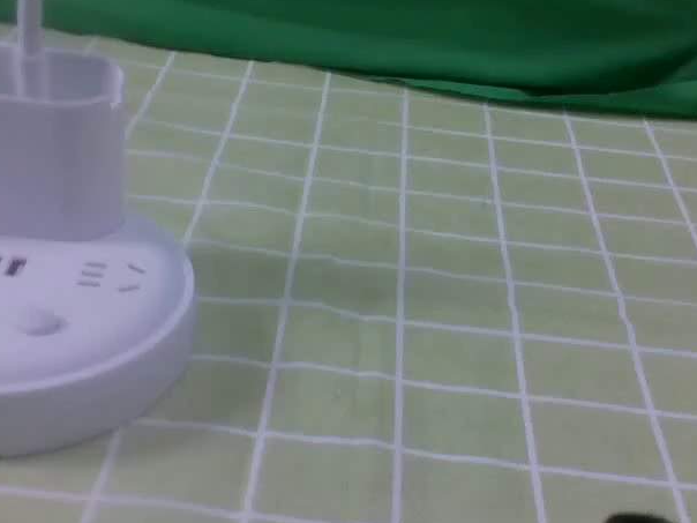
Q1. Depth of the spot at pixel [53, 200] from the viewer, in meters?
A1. 0.391 meters

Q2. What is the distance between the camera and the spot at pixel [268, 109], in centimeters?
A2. 59.9 centimeters

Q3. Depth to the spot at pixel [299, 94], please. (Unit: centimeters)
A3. 62.0 centimeters

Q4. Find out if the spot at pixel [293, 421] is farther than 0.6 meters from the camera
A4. no

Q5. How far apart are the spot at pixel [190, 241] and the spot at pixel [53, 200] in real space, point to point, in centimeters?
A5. 8.6 centimeters

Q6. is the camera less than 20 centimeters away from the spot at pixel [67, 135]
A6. no

